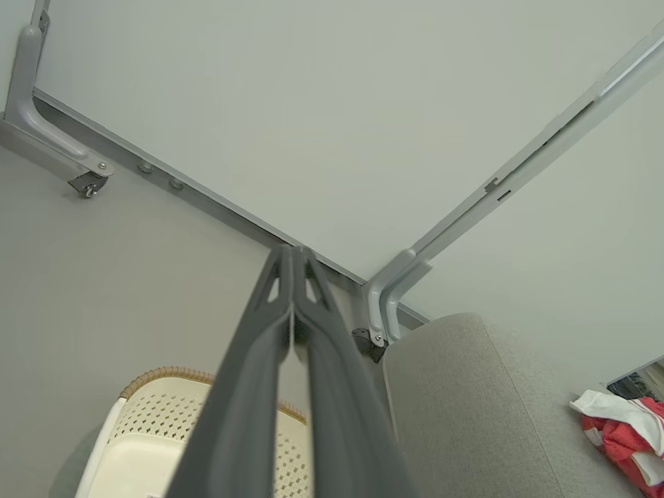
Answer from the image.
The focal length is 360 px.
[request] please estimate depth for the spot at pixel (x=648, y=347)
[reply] About 126 cm.
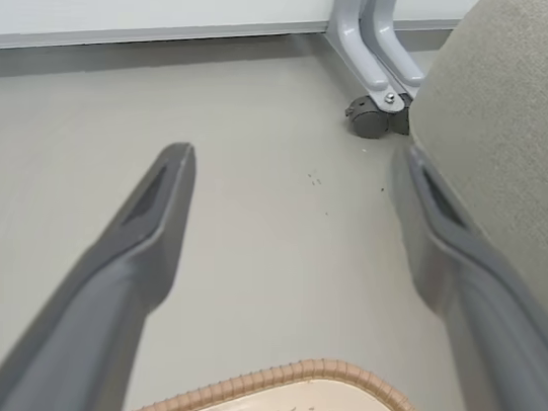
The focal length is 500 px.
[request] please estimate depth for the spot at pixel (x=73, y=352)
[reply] About 7 cm.
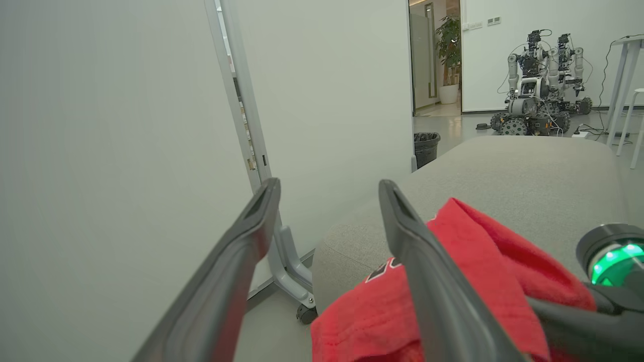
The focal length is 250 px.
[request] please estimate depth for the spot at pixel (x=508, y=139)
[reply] About 102 cm.
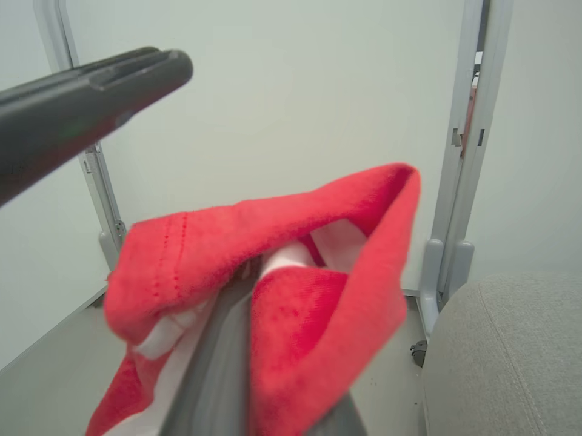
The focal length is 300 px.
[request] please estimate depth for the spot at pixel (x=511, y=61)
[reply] About 61 cm.
